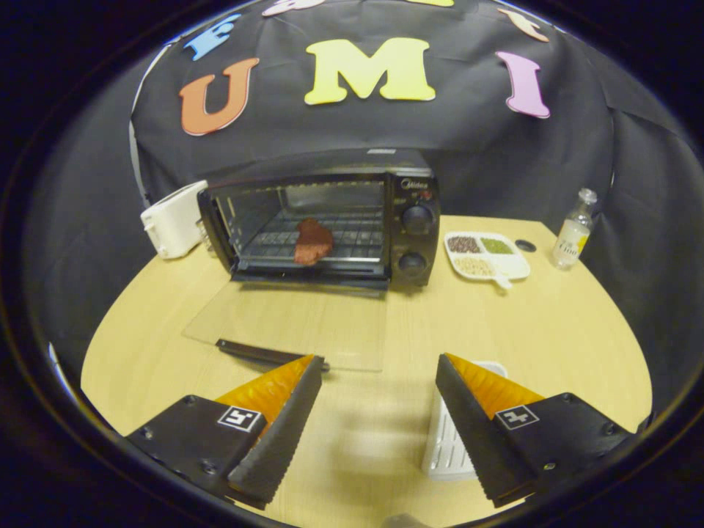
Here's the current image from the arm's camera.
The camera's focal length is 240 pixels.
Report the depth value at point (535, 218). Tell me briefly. Roughly 62.2 centimeters from the viewpoint.
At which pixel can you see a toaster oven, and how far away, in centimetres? (410, 220), 26.6 centimeters
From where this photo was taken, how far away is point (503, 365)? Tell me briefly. Maybe 21.7 centimeters.
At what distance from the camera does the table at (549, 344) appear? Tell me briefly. Depth: 22.5 centimeters.
